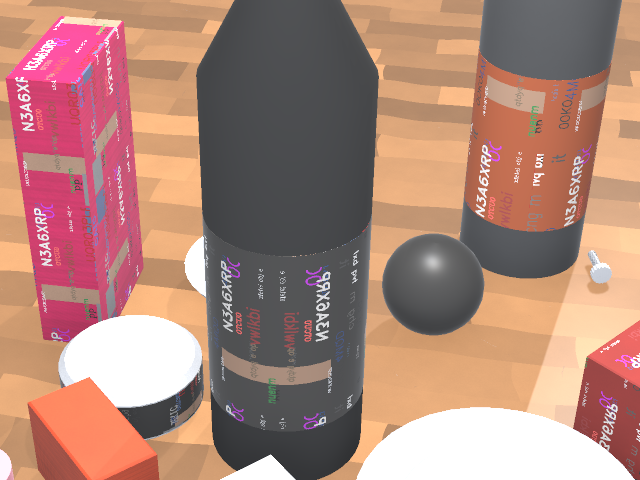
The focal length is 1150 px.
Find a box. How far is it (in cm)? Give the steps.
Location: (78, 173)
Edges: (62, 16), (87, 327)
Size in the image = sqrt((87 - 62)^2 + (327 - 16)^2) = 312 px
Actual size ≈ 19.7 cm
Distance = focal length * actual size / size in the image = 1150 * 19.7 / 312 = 72.6 cm
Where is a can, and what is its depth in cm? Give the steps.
Location: (140, 370)
Edges: (81, 332), (199, 405)
Size in the image = sqrt((199 - 81)^2 + (405 - 332)^2) = 139 px
Actual size ≈ 8.6 cm
Distance = focal length * actual size / size in the image = 1150 * 8.6 / 139 = 71.2 cm
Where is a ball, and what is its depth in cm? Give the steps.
Location: (433, 284)
Edges: (397, 248), (469, 320)
Size in the image = sqrt((469 - 397)^2 + (320 - 248)^2) = 102 px
Actual size ≈ 6.5 cm
Distance = focal length * actual size / size in the image = 1150 * 6.5 / 102 = 73.3 cm
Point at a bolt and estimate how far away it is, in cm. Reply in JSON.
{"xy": [599, 269], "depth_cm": 80.7}
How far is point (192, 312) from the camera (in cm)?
77.7
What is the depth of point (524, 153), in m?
0.764
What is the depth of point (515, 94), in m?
0.745
